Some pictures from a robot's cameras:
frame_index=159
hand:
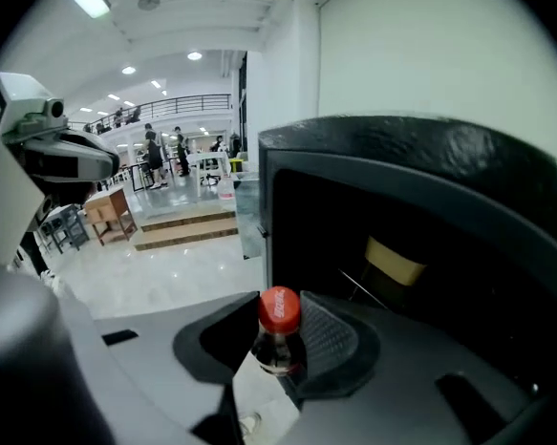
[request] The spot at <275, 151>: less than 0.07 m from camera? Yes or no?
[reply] no
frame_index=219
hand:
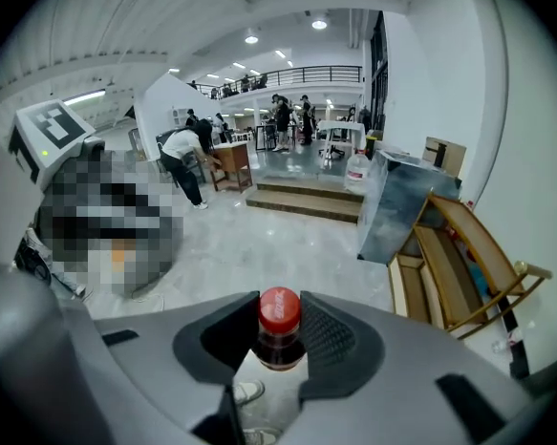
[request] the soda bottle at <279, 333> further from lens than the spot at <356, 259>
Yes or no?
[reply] no
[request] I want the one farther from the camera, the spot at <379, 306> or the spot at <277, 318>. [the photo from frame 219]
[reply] spot at <379, 306>
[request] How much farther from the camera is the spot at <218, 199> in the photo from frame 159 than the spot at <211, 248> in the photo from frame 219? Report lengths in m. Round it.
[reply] 1.0
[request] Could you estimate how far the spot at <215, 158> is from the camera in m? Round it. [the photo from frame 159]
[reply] 2.2
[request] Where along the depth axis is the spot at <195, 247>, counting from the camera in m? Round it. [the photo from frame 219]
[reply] 1.4
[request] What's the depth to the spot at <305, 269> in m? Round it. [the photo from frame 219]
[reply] 1.1
